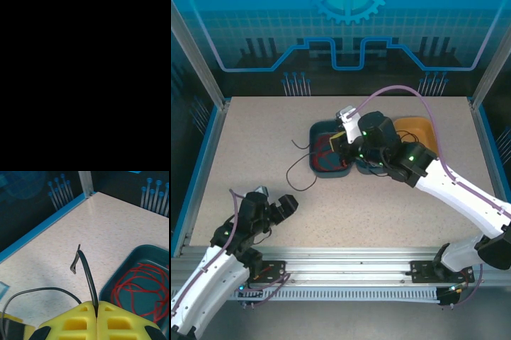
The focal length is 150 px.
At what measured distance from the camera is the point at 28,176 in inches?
23.22

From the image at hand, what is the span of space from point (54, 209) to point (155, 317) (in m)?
0.630

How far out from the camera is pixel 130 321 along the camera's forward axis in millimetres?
68

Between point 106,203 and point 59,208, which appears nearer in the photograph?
point 106,203

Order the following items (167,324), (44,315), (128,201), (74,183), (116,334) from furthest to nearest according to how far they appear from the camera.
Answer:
(74,183) → (128,201) → (44,315) → (167,324) → (116,334)

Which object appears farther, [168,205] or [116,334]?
[168,205]

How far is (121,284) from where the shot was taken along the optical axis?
441 mm

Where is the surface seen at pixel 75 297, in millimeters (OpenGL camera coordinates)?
(-27, -124, -450)

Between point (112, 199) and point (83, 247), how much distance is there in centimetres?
31.9

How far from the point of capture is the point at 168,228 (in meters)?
0.541

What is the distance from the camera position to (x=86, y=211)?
699 mm

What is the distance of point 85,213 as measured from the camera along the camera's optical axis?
69.3 centimetres

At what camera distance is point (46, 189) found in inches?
26.23

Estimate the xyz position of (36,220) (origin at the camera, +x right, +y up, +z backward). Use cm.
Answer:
(-22.1, 16.5, -71.2)

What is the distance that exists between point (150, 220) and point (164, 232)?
80 mm

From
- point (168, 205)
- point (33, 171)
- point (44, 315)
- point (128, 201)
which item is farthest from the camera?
point (128, 201)

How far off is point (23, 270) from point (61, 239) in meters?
0.185

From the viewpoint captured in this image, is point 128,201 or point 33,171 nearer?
point 33,171

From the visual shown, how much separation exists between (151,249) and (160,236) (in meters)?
0.129

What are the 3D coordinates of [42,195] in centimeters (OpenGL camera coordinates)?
(-18.5, 26.2, -66.9)

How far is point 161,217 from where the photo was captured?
580 mm

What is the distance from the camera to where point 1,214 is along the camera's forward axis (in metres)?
0.593

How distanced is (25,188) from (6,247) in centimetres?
26.5
